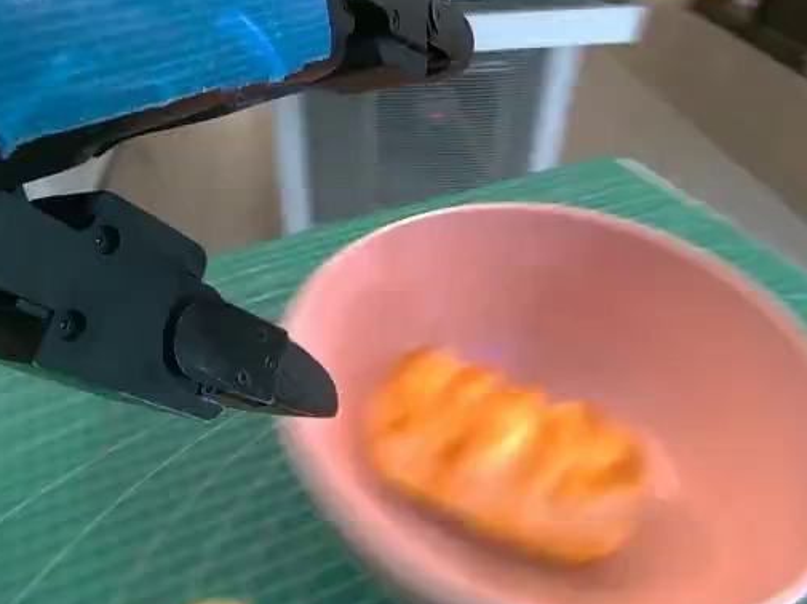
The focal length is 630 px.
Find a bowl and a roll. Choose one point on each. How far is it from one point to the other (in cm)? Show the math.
Bowl: at (732, 385), depth ≈ 24.3 cm
Roll: at (508, 453), depth ≈ 23.1 cm
Difference in the image plane ≈ 9.3 cm
Depth difference = 24.3 - 23.1 = 1.2 cm
Straight-line distance = √(difference in the image plane² + depth difference²) = √(9.3² + 1.2²) = 9.4 cm
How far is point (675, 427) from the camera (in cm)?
25.6
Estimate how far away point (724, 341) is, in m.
0.25
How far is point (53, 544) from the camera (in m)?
0.28
